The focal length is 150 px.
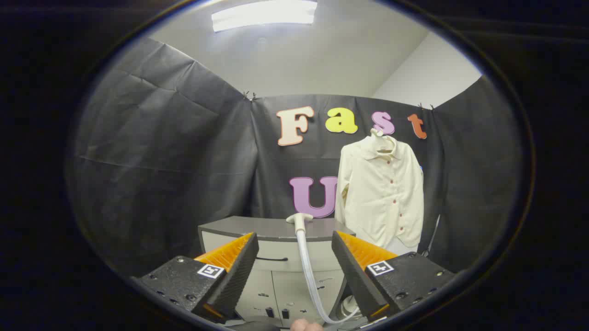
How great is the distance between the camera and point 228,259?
0.293 feet

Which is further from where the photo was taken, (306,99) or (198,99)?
(306,99)

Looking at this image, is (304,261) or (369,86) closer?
(304,261)

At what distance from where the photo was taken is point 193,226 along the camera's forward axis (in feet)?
1.661

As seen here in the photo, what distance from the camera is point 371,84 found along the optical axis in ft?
6.491

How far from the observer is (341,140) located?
0.949m

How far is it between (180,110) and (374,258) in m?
0.777

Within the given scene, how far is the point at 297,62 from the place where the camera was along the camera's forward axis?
1604 millimetres

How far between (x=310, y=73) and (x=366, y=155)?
2.050 meters

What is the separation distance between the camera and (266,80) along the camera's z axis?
6.251 ft

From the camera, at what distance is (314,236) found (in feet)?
1.290

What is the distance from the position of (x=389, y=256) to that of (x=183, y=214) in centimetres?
69.6

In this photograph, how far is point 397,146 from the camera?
60.4 centimetres

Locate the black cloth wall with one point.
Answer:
(161, 161)

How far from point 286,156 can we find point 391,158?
2.018 ft

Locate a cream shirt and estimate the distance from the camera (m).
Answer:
(382, 193), 0.546 m

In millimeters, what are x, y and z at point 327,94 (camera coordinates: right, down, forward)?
(240, -712, 1055)

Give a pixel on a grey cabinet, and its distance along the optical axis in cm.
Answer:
(276, 239), 38.9 cm

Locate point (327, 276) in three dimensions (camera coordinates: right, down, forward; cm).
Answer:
(9.5, 37.9, 35.6)
